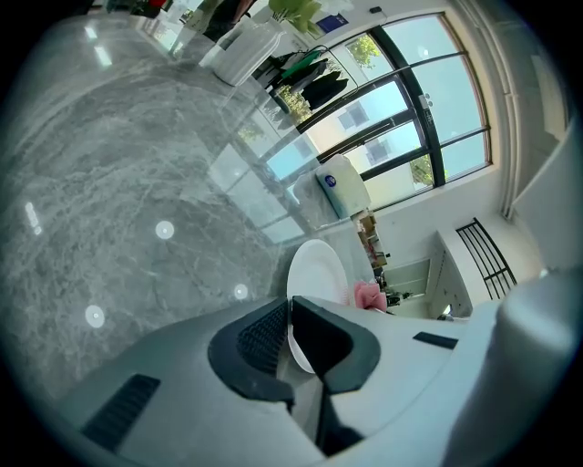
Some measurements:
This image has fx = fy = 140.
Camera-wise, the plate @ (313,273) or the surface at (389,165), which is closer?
The plate @ (313,273)
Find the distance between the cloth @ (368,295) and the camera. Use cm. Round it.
16 cm
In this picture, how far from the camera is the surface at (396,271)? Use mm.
4214 mm
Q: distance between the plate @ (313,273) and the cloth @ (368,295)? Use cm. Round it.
9 cm
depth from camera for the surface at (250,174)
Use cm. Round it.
13 cm
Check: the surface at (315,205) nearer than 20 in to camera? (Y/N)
Y
